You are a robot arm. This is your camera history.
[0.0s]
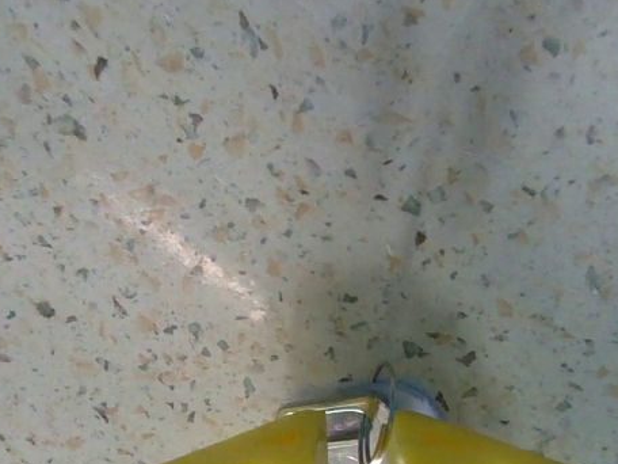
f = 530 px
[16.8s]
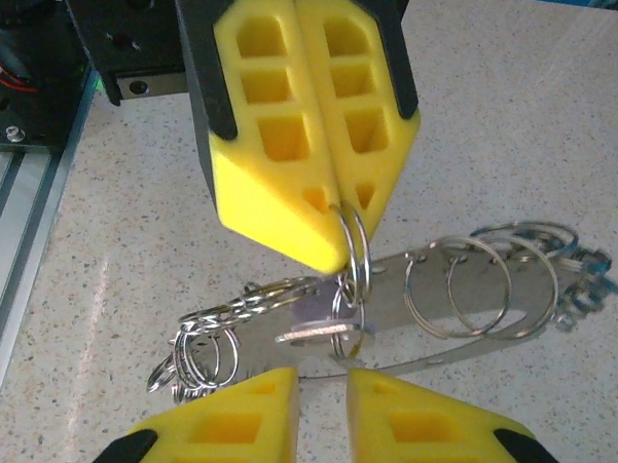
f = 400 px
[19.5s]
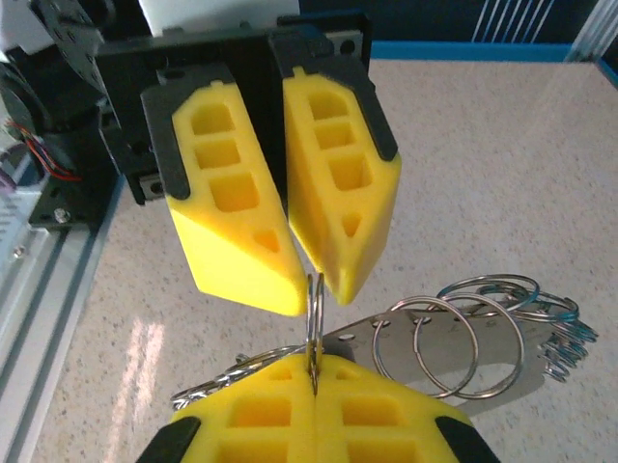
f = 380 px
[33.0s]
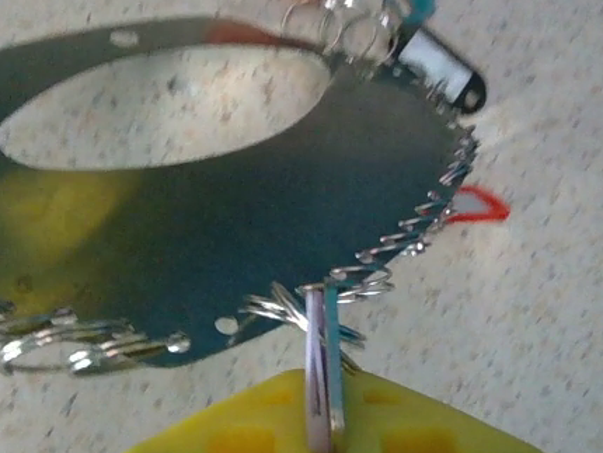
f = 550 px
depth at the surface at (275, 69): 207 mm.
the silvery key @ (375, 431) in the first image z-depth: 98 mm.
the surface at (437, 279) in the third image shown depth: 370 mm.
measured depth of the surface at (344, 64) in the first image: 82 mm.
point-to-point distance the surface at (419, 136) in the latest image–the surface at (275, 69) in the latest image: 66 mm.
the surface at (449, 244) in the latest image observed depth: 218 mm.
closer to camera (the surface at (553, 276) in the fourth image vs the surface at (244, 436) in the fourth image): The surface at (244, 436) in the fourth image.
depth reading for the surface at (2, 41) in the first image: 91 mm.
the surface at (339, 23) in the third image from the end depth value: 97 mm.
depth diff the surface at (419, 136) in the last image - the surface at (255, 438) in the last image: 102 mm.
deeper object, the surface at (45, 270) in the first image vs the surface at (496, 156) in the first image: The surface at (45, 270) in the first image.
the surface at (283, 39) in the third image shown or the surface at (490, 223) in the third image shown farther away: The surface at (490, 223) in the third image shown.
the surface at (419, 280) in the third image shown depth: 368 mm.
